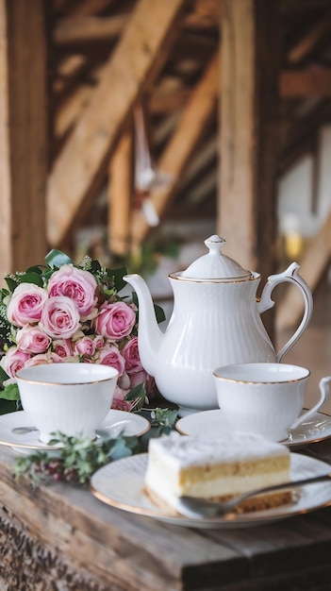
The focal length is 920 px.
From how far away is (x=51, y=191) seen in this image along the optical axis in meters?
3.42

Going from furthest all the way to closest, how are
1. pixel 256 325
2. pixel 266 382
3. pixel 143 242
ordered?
pixel 143 242
pixel 256 325
pixel 266 382

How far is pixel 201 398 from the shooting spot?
1.28 meters

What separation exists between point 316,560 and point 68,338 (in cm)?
57

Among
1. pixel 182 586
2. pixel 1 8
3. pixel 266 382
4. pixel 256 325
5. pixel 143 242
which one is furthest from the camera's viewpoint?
pixel 143 242

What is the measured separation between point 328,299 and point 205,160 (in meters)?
2.88

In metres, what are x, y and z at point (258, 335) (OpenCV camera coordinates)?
(0.13, 0.06, 1.30)

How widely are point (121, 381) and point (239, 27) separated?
207cm

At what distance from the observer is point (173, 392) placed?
1.30m

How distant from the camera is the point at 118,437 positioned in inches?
43.9

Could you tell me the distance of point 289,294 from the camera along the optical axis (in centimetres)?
562

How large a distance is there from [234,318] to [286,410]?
0.20 m

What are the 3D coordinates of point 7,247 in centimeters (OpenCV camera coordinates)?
(-50, -15, 292)

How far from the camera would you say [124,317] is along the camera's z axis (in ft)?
4.57

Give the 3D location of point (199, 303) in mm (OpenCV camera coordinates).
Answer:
(48, 11, 1289)

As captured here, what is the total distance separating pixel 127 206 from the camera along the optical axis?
21.5 feet

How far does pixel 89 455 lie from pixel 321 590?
307 mm

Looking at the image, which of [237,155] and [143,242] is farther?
[143,242]

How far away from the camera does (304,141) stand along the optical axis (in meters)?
9.90

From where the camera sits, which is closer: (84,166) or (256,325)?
(256,325)

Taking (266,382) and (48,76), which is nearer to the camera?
(266,382)

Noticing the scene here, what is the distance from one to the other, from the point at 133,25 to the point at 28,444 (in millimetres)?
2253

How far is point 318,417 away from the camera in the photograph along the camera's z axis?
127 centimetres
